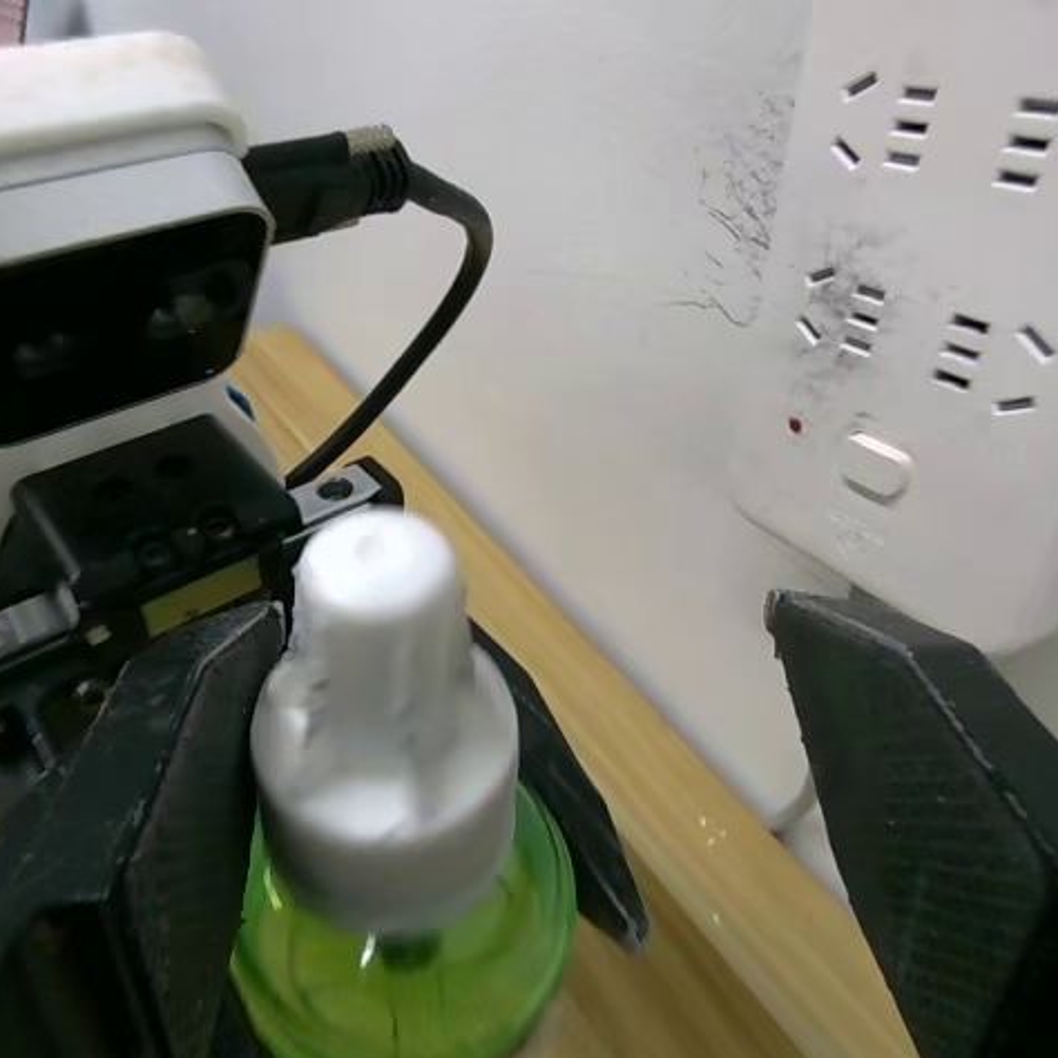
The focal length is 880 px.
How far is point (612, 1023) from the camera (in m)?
0.311
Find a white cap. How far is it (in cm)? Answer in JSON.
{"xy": [382, 726], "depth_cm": 8.4}
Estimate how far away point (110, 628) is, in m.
0.139
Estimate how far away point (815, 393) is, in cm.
21.2
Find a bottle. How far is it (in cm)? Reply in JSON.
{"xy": [407, 914], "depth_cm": 9.0}
